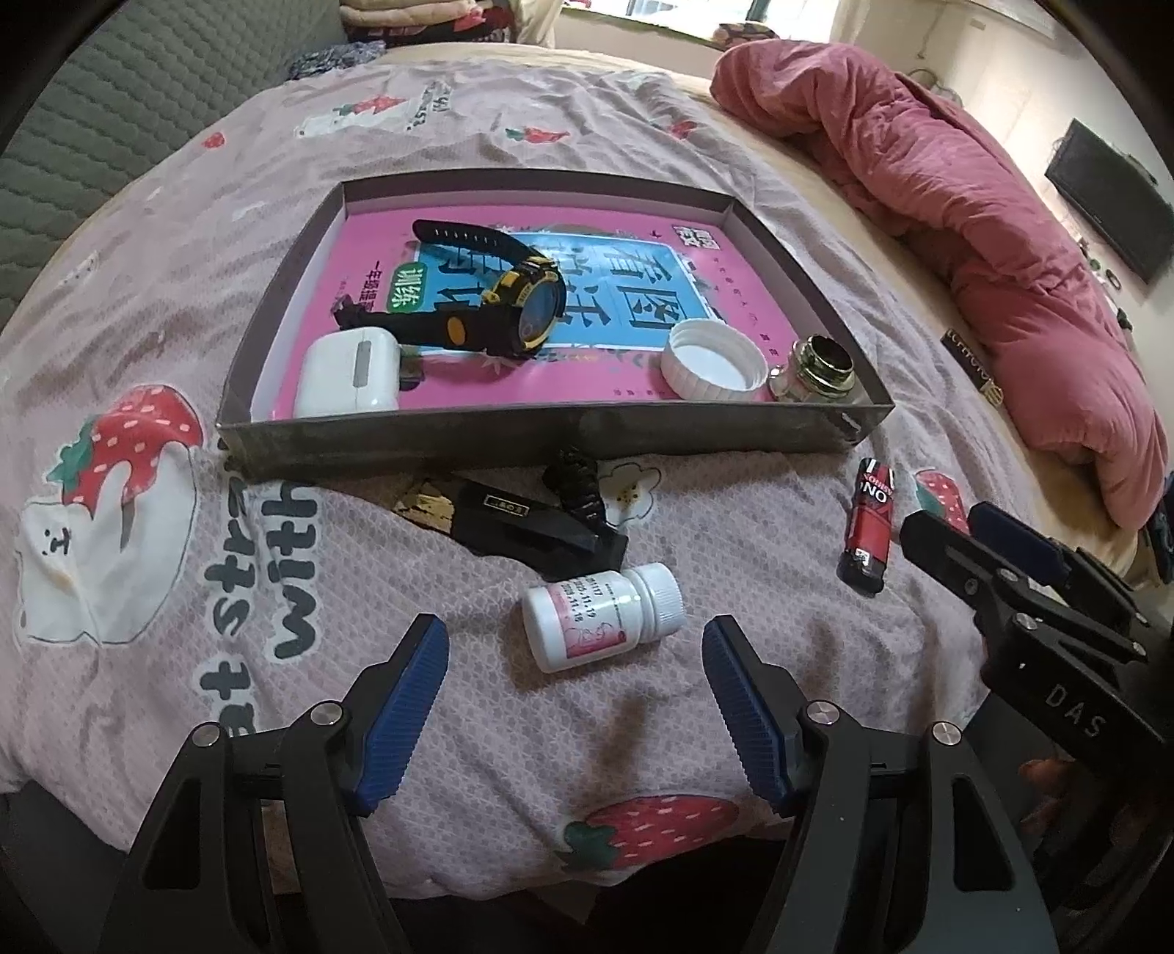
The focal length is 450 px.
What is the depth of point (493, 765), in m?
0.126
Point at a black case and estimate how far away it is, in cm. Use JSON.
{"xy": [536, 525], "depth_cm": 15.6}
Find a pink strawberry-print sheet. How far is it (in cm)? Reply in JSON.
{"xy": [202, 355], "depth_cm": 17.4}
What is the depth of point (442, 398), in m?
0.182
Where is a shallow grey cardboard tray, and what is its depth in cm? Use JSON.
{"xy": [558, 434], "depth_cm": 16.3}
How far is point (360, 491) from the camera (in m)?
0.159
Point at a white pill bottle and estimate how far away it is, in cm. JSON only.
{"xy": [602, 617], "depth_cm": 12.9}
